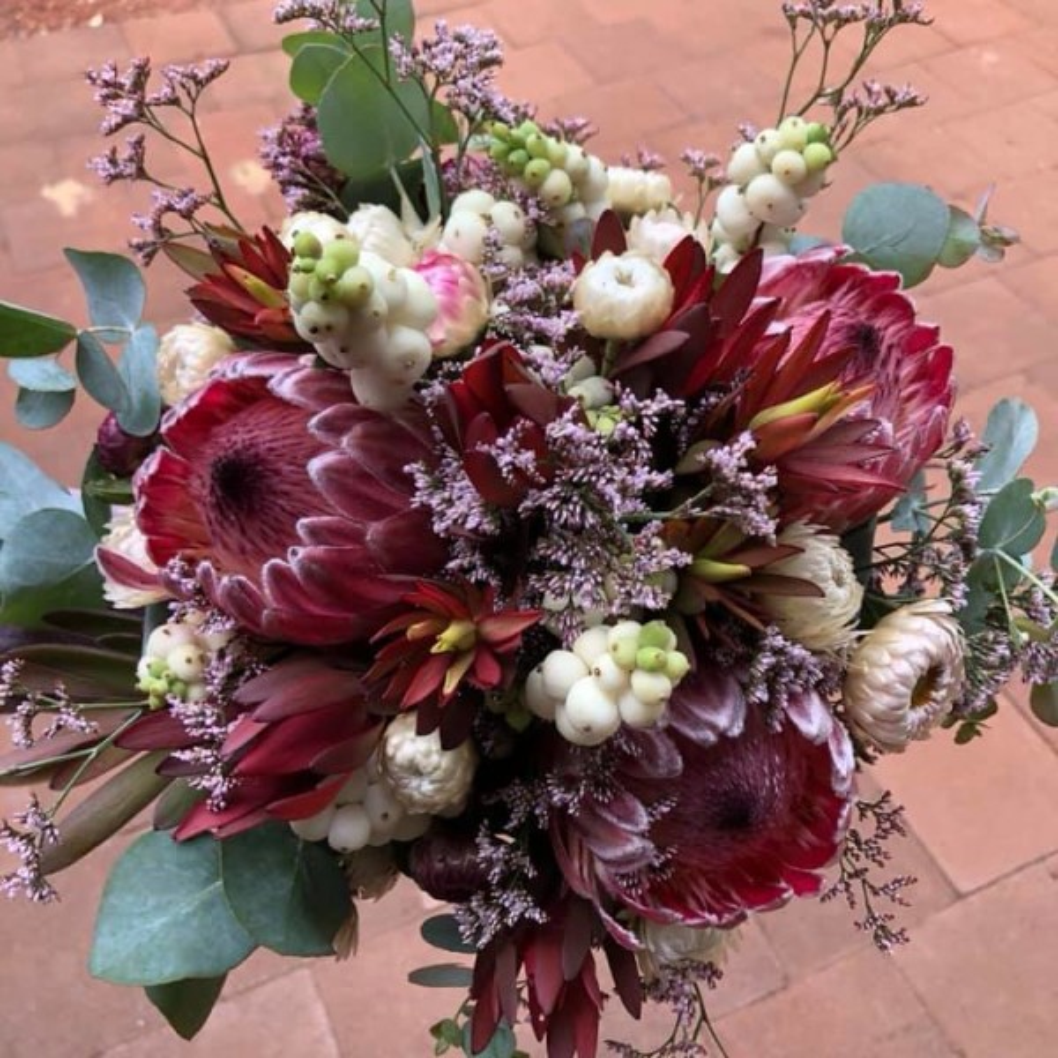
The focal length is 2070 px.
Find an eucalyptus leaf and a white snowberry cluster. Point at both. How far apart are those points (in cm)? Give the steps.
Eucalyptus leaf: pixel (166, 916), depth: about 61.4 cm
White snowberry cluster: pixel (360, 311), depth: about 51.9 cm
Offset in the image plane: about 18.2 cm
Depth offset = 61.4 - 51.9 = 9.5 cm
Straight-line distance = sqrt(offset in the image plane^2 + depth offset^2) = sqrt(18.2^2 + 9.5^2) = 20.5 cm
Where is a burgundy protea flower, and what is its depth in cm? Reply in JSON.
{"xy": [288, 501], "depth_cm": 55.6}
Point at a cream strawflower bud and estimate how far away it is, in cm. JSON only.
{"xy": [905, 676], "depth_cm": 56.7}
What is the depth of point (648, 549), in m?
0.545
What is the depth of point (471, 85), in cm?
63.1
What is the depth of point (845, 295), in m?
0.606
